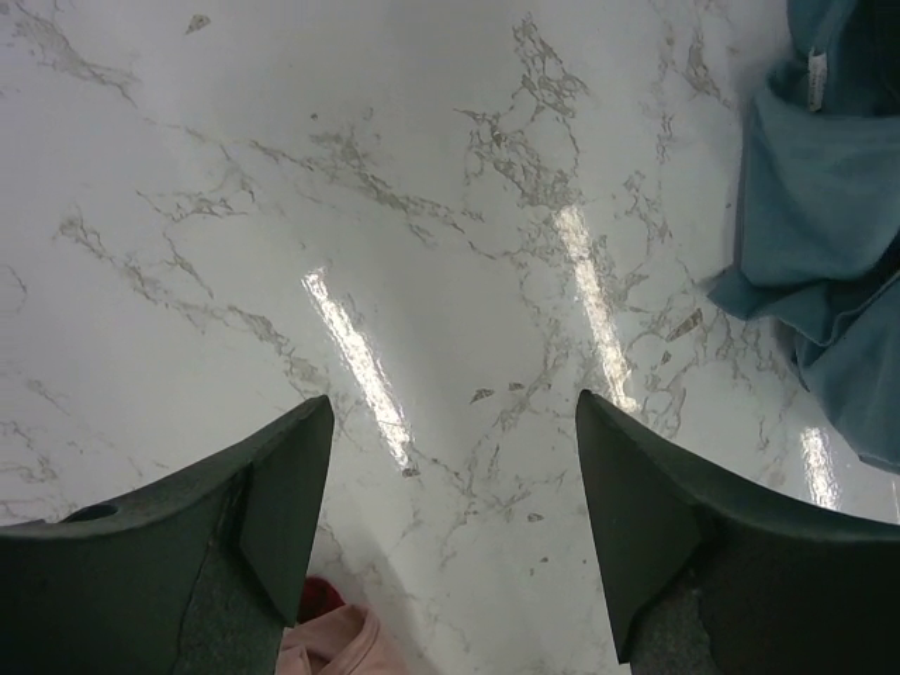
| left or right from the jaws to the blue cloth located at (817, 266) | right |
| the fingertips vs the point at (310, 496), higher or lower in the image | higher |
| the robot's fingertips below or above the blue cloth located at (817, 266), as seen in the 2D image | below |
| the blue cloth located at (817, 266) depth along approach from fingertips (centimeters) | 13 |
